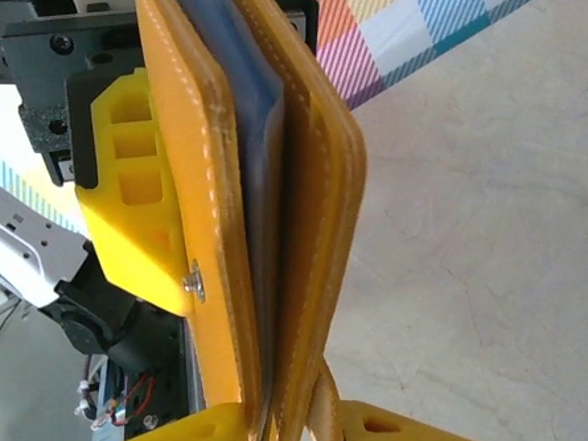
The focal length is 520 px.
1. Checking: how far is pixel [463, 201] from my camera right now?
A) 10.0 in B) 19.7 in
B)
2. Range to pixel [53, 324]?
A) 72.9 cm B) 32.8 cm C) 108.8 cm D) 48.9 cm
A)
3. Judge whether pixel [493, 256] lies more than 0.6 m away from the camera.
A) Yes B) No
B)
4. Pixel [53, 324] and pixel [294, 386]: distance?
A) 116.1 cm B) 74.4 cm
B)
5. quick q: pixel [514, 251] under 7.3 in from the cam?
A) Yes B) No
B)
